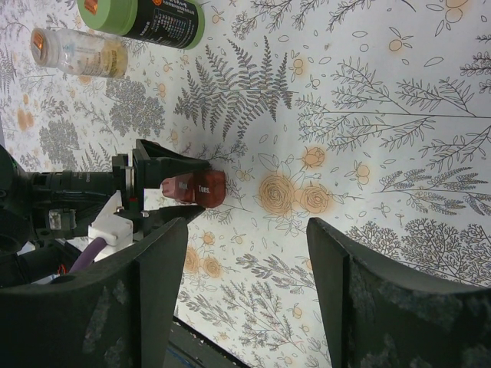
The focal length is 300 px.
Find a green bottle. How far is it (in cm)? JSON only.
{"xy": [173, 23], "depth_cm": 28.1}
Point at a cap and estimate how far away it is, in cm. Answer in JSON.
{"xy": [113, 17], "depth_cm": 23.9}
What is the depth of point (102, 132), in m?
0.46
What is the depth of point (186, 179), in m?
0.34
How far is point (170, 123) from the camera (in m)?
0.37
